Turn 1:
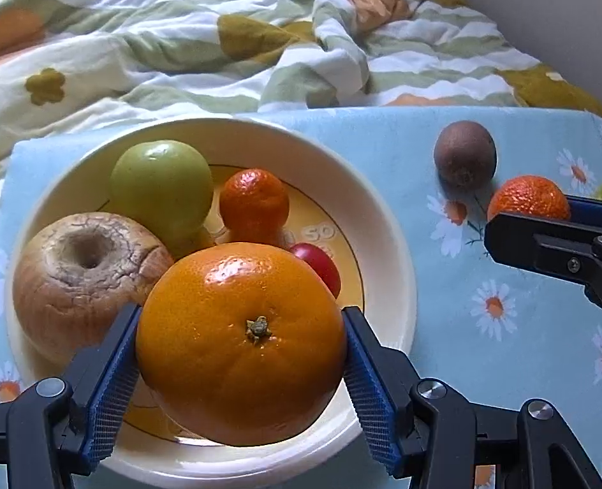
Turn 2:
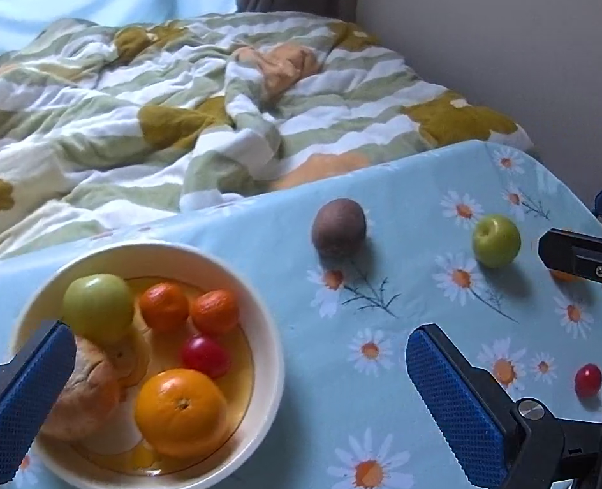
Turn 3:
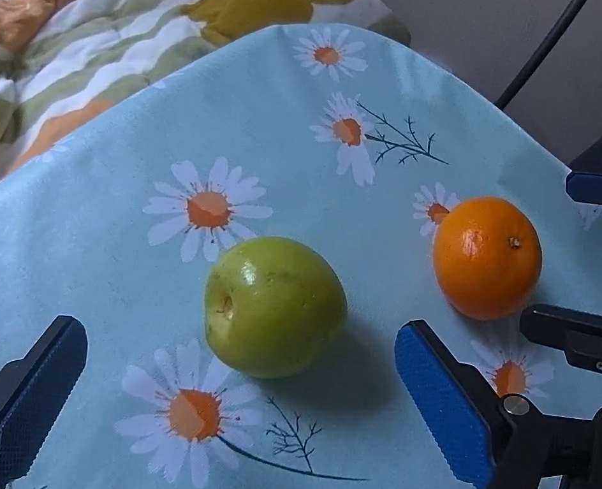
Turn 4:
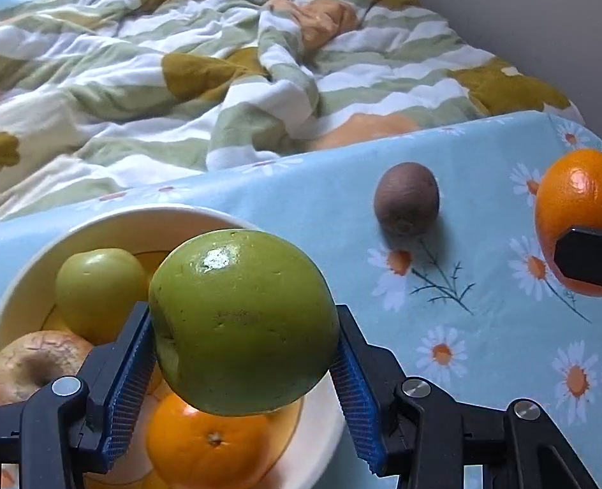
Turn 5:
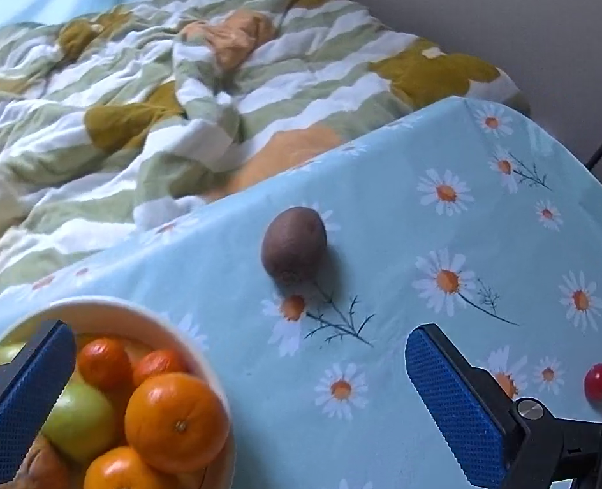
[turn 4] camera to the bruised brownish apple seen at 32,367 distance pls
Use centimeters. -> Approx. 14.2 cm.
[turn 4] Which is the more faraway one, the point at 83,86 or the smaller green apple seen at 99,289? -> The point at 83,86.
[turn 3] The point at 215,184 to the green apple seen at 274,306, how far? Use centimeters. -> Approx. 9.5 cm.
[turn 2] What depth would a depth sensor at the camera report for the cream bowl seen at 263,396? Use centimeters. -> Approx. 25.3 cm.
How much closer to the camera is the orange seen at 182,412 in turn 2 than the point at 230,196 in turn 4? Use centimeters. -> 8.1 cm.
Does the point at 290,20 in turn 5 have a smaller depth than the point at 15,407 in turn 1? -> No.
